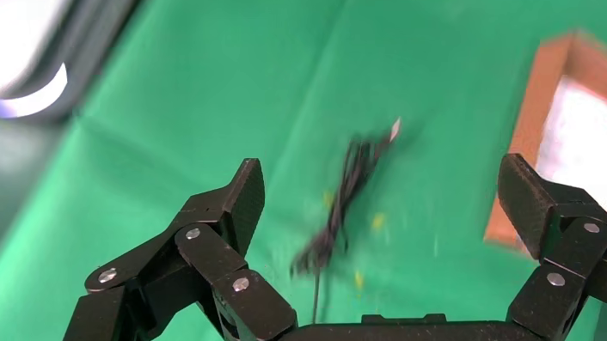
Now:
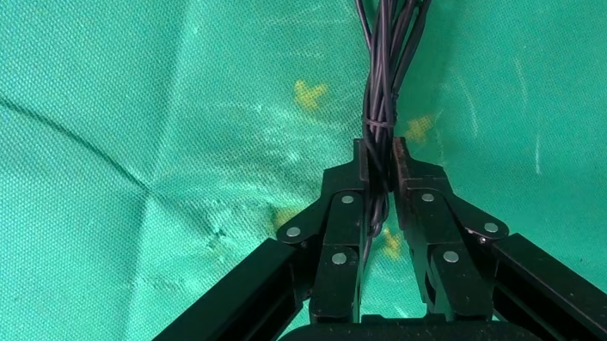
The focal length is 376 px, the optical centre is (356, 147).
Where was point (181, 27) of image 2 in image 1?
[278, 166]
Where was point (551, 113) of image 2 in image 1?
[441, 224]
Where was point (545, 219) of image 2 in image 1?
[438, 281]
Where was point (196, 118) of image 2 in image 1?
[276, 208]
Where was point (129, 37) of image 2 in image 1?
hidden
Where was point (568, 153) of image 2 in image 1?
[450, 246]
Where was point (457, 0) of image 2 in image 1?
[399, 167]
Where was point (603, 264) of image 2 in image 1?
[470, 312]
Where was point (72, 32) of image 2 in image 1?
[233, 163]
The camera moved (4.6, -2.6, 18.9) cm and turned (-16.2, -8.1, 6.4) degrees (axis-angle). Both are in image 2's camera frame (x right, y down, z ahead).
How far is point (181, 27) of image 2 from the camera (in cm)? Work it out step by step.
Same point in image 1: (278, 166)
Lens distortion: small
With the camera's turn undone = (278, 166) rotated by (16.2, 8.1, -6.4) degrees = (328, 65)
Disparity in x = 328 - 181 = 147 px
Pixels from centre = 328 - 356 = -28 px
Depth = (focal length * move right - pixels from centre * move ahead) / disparity = (376 * 4.6 - (-28) * 18.9) / 147 = (1729.6 - (-529.2)) / 147 = 2258.8 / 147 = 15.4 cm
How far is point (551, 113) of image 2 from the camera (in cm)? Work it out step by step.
Same point in image 1: (441, 224)
Lens distortion: small
With the camera's turn undone = (441, 224) rotated by (16.2, 8.1, -6.4) degrees = (500, 104)
Disparity in x = 500 - 551 = -51 px
Pixels from centre = 500 - 356 = 144 px
Depth = (focal length * move right - pixels from centre * move ahead) / disparity = (376 * 4.6 - 144 * 18.9) / (-51) = (1729.6 - 2721.6) / (-51) = -992 / (-51) = 19.5 cm
